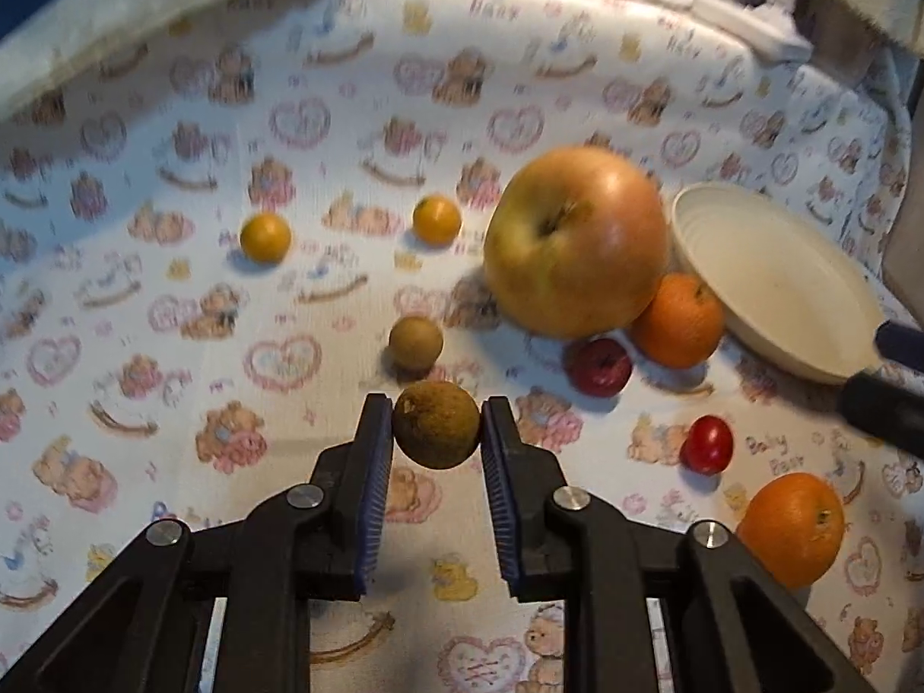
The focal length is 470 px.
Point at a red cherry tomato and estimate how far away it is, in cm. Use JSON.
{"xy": [706, 451], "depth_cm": 16.3}
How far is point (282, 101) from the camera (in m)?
0.245
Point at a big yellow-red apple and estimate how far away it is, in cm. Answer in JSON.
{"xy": [575, 245], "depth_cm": 17.1}
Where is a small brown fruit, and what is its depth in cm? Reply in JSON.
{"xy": [435, 424], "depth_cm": 11.4}
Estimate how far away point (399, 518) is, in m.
0.155
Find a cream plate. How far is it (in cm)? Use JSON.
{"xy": [798, 300], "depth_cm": 25.7}
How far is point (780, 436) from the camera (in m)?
0.184
